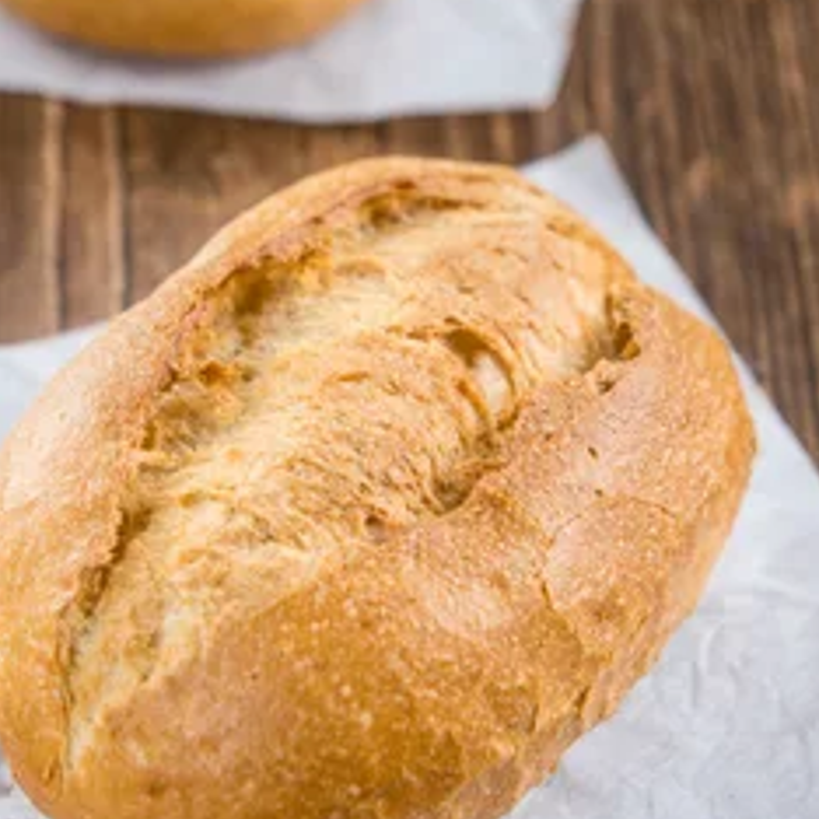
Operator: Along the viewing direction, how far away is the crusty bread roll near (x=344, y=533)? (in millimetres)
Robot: 417mm
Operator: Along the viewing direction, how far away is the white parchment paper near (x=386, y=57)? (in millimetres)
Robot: 543mm
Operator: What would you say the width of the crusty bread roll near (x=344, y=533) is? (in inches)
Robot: 2.9in
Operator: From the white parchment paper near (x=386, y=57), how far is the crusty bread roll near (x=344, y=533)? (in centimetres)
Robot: 13.8cm
